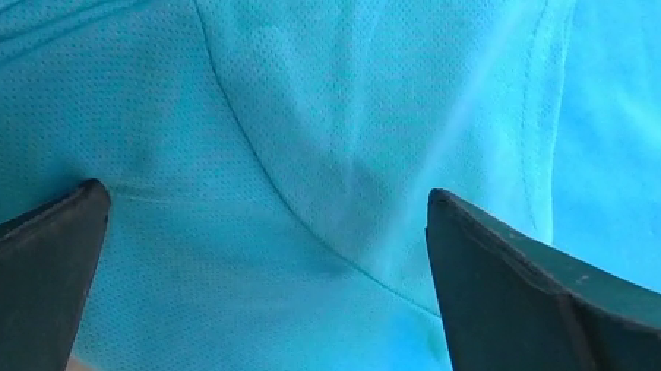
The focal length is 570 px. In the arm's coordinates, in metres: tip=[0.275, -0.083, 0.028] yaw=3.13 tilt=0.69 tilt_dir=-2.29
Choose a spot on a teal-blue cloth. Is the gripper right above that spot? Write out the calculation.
Teal-blue cloth: pixel (322, 3)
Spot straight below the gripper: (236, 176)
Error right in the picture ~ 0.025 m
Error up in the picture ~ 0.046 m
Picture right, in the arm's axes = (cos(yaw), sin(yaw)) = (cos(3.13), sin(3.13)) = (-1.000, 0.012)
Picture up, in the arm's axes = (-sin(yaw), cos(yaw)) = (-0.012, -1.000)
Move = error right * picture right + error up * picture up = 0.025 * (-1.000, 0.012) + 0.046 * (-0.012, -1.000) = (-0.026, -0.046) m
Target = tip + move = (0.275, -0.083) + (-0.026, -0.046) = (0.249, -0.129) m
Length of the move = sqrt((-0.026)**2 + (-0.046)**2) = 0.053 m
Lined up (within 0.02 m)? 0.053 >= 0.02, so no
